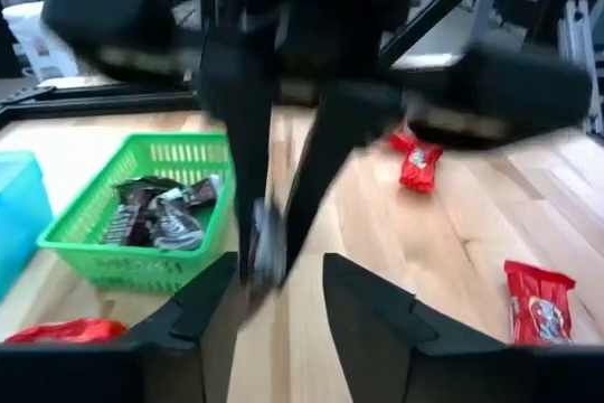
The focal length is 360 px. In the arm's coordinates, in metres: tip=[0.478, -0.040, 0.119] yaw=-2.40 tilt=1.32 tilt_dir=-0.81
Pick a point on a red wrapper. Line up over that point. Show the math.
Red wrapper: at (540, 286)
Where the gripper would land: below the image
Error right in the image ≈ 0.166 m
Error up in the image ≈ 0.077 m
Image right, in the arm's axes = (cos(yaw), sin(yaw)) = (cos(-2.40), sin(-2.40)) = (-0.737, -0.675)
Image up, in the arm's axes = (-sin(yaw), cos(yaw)) = (0.675, -0.737)
Move = error right × image right + error up × image up = 0.166 × (-0.737, -0.675) + 0.077 × (0.675, -0.737) = (-0.070, -0.169) m
Goal = tip + move = (0.478, -0.040) + (-0.070, -0.169) = (0.408, -0.209) m
Distance to move = √((-0.070)² + (-0.169)²) = 0.183 m
Already lined up (within 0.02 m)? 0.183 ≥ 0.02, so no
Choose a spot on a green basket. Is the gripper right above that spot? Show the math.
Green basket: at (177, 156)
Where the gripper would land: below the image
Error right in the image ≈ -0.083 m
Error up in the image ≈ 0.226 m
Image right, in the arm's axes = (cos(yaw), sin(yaw)) = (cos(-2.40), sin(-2.40)) = (-0.737, -0.675)
Image up, in the arm's axes = (-sin(yaw), cos(yaw)) = (0.675, -0.737)
Move = error right × image right + error up × image up = -0.083 × (-0.737, -0.675) + 0.226 × (0.675, -0.737) = (0.214, -0.111) m
Goal = tip + move = (0.478, -0.040) + (0.214, -0.111) = (0.692, -0.151) m
Distance to move = √(0.214² + (-0.111)²) = 0.241 m
Lined up (within 0.02 m)? 0.241 ≥ 0.02, so no
